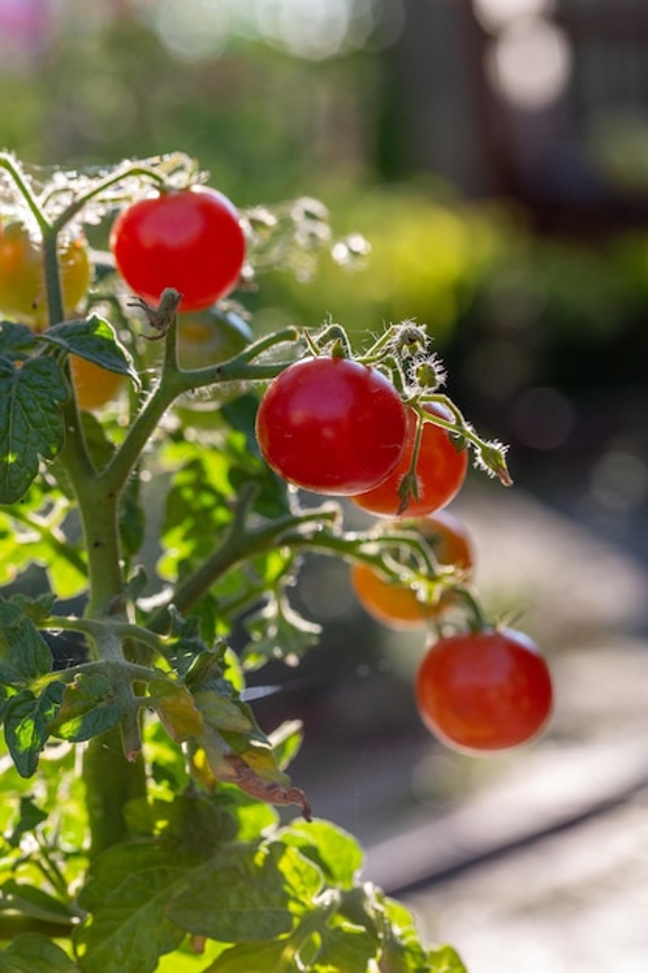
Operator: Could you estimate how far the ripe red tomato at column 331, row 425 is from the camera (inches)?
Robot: 17.8
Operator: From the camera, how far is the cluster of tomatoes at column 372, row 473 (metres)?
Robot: 0.460
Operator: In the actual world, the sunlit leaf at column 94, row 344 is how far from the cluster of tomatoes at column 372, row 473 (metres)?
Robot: 0.061
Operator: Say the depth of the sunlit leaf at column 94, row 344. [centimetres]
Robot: 45.7
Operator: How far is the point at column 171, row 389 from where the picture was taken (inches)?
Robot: 18.4
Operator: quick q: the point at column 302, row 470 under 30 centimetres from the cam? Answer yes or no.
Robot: No
